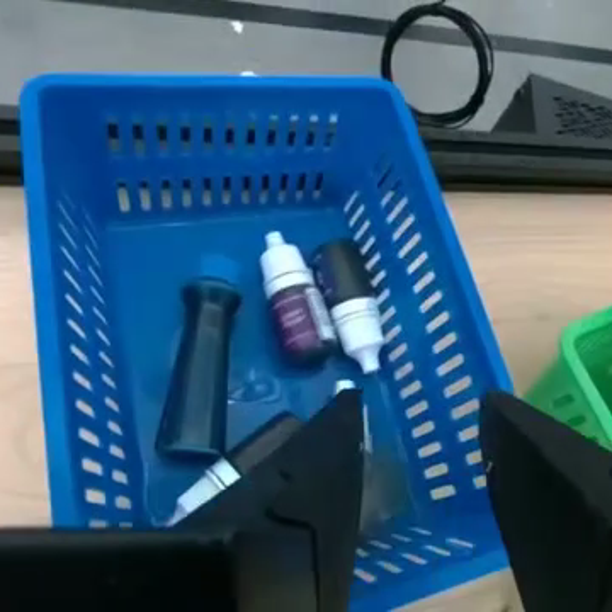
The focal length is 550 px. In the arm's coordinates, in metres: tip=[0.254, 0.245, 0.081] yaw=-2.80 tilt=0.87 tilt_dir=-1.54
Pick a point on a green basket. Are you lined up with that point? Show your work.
Green basket: at (592, 391)
Going straight down, the gripper lands at: (315, 478)
Offset right in the picture ≈ 0.066 m
Offset up in the picture ≈ 0.018 m
Picture right, in the arm's axes = (cos(yaw), sin(yaw)) = (cos(-2.80), sin(-2.80)) = (-0.942, -0.335)
Picture up, in the arm's axes = (-sin(yaw), cos(yaw)) = (0.335, -0.942)
Move = offset right × picture right + offset up × picture up = 0.066 × (-0.942, -0.335) + 0.018 × (0.335, -0.942) = (-0.056, -0.039) m
Goal = tip + move = (0.254, 0.245) + (-0.056, -0.039) = (0.198, 0.206) m
Length of the move = √((-0.056)² + (-0.039)²) = 0.068 m
Lined up (within 0.02 m)? 0.068 ≥ 0.02, so no
